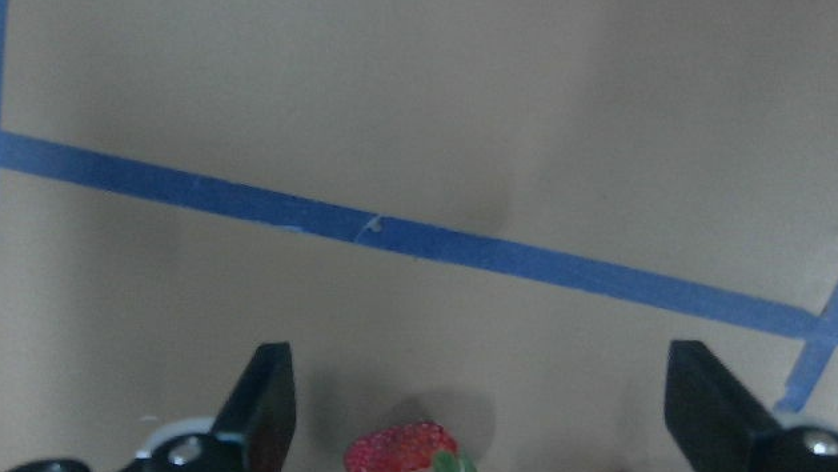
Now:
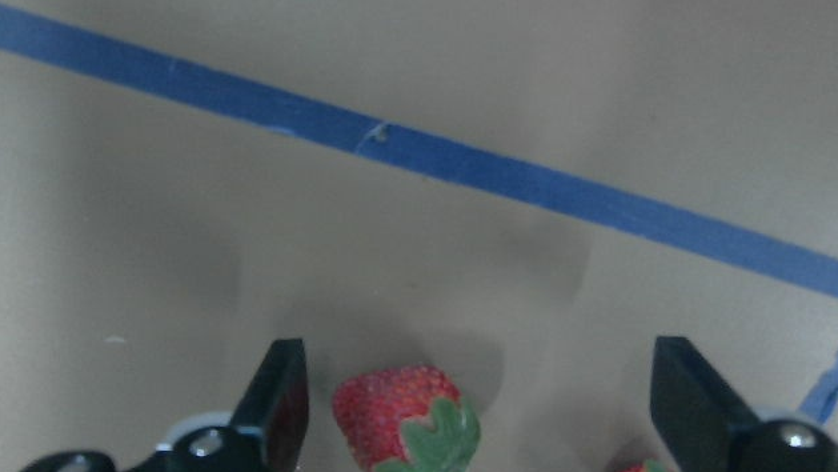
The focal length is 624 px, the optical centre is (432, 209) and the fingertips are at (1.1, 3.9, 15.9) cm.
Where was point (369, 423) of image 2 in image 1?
out of view
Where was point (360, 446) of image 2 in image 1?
out of view
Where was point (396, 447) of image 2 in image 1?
out of view
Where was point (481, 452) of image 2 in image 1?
out of view
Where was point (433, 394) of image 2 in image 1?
[434, 448]
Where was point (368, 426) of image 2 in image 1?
out of view
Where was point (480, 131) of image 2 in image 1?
[460, 216]
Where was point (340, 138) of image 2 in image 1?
[341, 231]
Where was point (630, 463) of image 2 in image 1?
out of view
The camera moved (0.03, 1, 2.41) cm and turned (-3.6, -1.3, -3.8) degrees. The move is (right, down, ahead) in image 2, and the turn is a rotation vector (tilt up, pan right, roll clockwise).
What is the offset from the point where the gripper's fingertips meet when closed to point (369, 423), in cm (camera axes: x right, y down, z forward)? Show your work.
Same point in image 1: out of view, so can't triangulate
Estimated depth ≈ 14.5 cm
Right of the camera = (x - centre x) · depth / focal length = (369 - 432) · 14.5 / 624 = -1.5 cm
Down from the camera = (y - centre y) · depth / focal length = (423 - 209) · 14.5 / 624 = 5.0 cm
Offset = (right, down, depth) - fingertips = (-1.5, 5.0, 14.5) - (1.1, 3.9, 15.9) = (-2.6, 1.1, -1.4) cm
Is that point where the fingertips would close? maybe
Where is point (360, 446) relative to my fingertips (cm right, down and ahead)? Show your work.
Same point in image 1: out of view, so can't triangulate
Estimated depth ≈ 14.6 cm
Right of the camera = (x - centre x) · depth / focal length = (360 - 432) · 14.6 / 624 = -1.7 cm
Down from the camera = (y - centre y) · depth / focal length = (446 - 209) · 14.6 / 624 = 5.5 cm
Offset = (right, down, depth) - fingertips = (-1.7, 5.5, 14.6) - (1.1, 3.9, 15.9) = (-2.8, 1.6, -1.3) cm
Is that point where the fingertips would close? maybe
